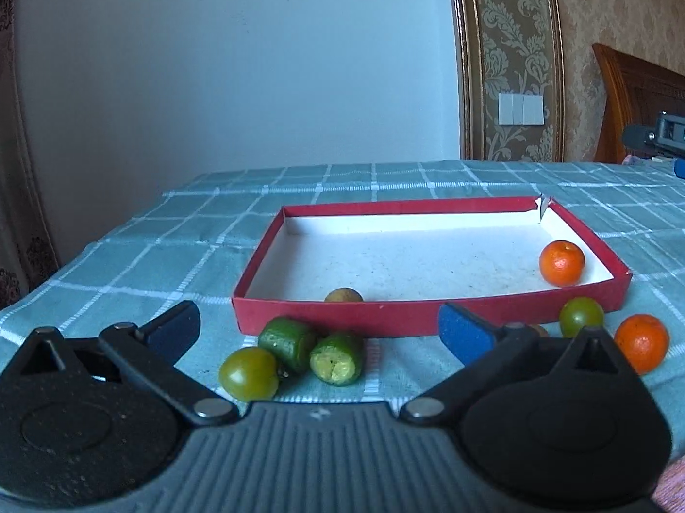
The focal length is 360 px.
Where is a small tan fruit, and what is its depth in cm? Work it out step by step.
Position in the image: (344, 296)
Endpoints: (327, 294), (359, 294)
Apparent span = 359 - 327 = 32 px
Actual span ≈ 2.2 cm
Distance from the camera = focal length × actual span / apparent span = 360 × 2.2 / 32 = 24.8 cm
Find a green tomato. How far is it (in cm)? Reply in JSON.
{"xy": [248, 373], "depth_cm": 17.8}
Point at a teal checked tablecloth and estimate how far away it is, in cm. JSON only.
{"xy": [136, 258], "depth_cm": 37.5}
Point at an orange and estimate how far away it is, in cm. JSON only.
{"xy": [560, 263], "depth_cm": 24.5}
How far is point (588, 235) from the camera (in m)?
0.274
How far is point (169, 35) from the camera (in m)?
0.766
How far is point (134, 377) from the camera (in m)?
0.070
